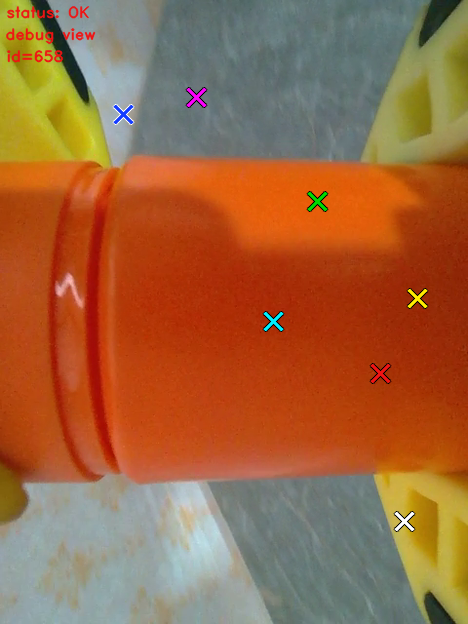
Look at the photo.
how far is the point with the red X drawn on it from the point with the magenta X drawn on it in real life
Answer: 0.440 metres.
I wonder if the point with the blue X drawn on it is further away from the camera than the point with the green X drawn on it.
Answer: Yes.
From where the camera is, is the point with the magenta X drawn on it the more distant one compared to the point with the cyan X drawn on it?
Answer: Yes.
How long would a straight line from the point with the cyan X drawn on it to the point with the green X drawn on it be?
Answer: 0.019 metres.
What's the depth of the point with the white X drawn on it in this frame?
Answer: 0.068 metres.
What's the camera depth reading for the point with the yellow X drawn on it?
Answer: 0.050 metres.
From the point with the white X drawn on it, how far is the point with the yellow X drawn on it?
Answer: 0.043 metres.
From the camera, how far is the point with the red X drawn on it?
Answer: 0.050 metres.
